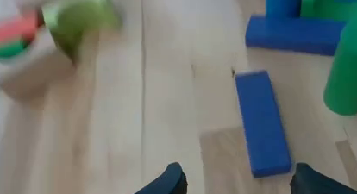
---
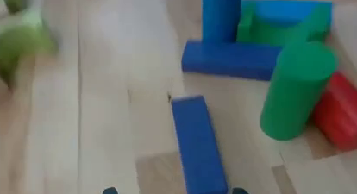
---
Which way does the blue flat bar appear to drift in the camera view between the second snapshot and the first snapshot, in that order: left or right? Right.
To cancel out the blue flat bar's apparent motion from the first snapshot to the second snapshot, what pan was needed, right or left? Left.
